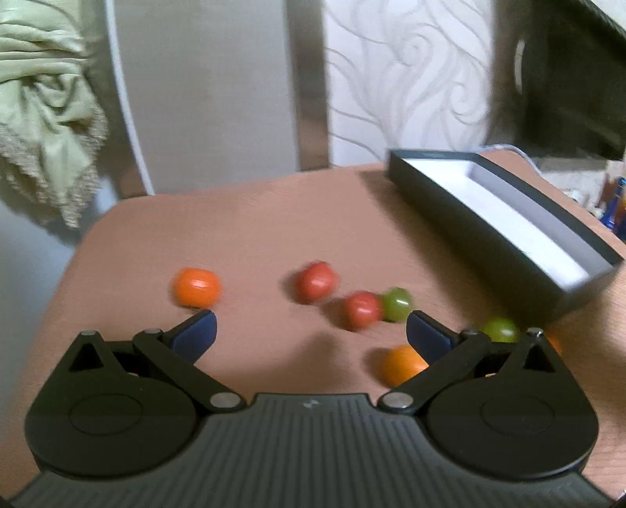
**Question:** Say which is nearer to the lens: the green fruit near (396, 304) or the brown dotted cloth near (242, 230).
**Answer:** The green fruit, by the look of it.

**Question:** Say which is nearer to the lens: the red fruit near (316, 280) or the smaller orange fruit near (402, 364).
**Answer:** The smaller orange fruit, by the look of it.

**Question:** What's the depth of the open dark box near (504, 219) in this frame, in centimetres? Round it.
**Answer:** 33 centimetres, roughly.

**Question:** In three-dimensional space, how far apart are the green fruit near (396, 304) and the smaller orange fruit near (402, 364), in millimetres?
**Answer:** Best guess: 54 millimetres.

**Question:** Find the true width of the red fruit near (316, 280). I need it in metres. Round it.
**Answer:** roughly 0.04 metres

